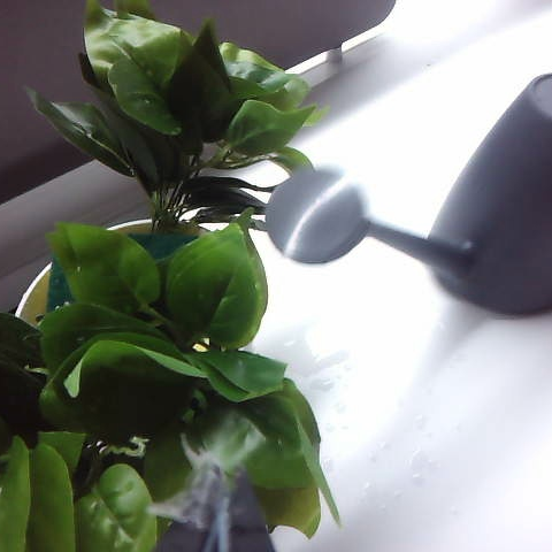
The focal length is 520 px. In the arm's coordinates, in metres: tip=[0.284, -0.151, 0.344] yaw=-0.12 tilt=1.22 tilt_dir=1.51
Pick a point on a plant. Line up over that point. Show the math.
Plant: pixel (192, 106)
Going straight down, the gripper lands: below the picture
Error right in the picture ~ -0.056 m
Error up in the picture ~ 0.251 m
Picture right, in the arm's axes = (cos(yaw), sin(yaw)) = (cos(-0.12), sin(-0.12)) = (0.993, -0.120)
Picture up, in the arm's axes = (-sin(yaw), cos(yaw)) = (0.120, 0.993)
Move = error right * picture right + error up * picture up = -0.056 * (0.993, -0.120) + 0.251 * (0.120, 0.993) = (-0.025, 0.256) m
Goal = tip + move = (0.284, -0.151) + (-0.025, 0.256) = (0.259, 0.105) m
Length of the move = sqrt((-0.025)**2 + 0.256**2) = 0.257 m
Already lined up (within 0.02 m)? 0.257 >= 0.02, so no
